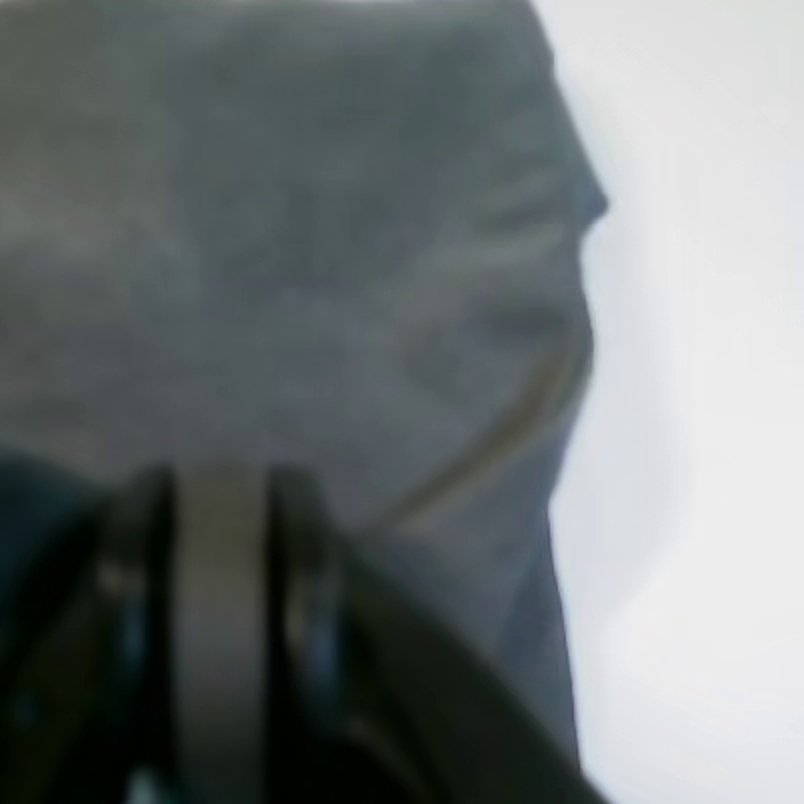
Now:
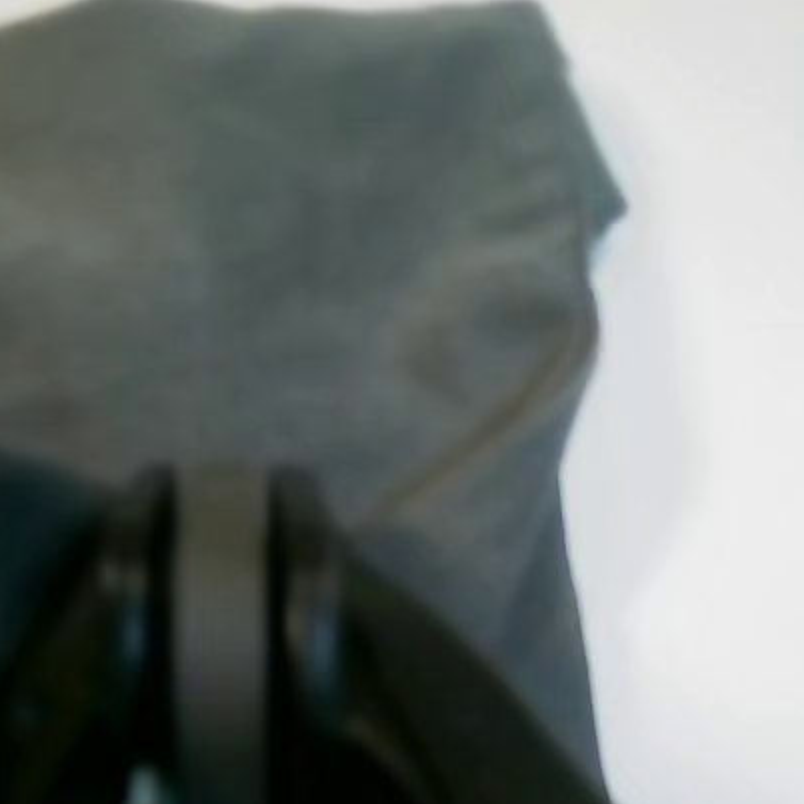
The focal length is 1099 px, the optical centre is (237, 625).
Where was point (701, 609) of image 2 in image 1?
[707, 608]
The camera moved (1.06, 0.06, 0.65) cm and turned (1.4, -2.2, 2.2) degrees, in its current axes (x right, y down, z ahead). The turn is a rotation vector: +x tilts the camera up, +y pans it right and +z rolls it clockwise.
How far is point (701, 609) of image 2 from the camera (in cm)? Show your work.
Same point in image 1: (707, 608)
Lens distortion: small
With the camera's turn undone = (707, 608) rotated by (-1.4, 2.2, -2.2) degrees = (757, 616)
Disparity in x = 757 - 701 = 56 px
Pixels from centre = 757 - 237 = 520 px
Depth = (focal length × move right - pixels from centre × move ahead) / disparity = (1099 × 1.06 - 520 × 0.65) / 56 = (1164.94 - 338) / 56 = 826.94 / 56 = 14.8 cm
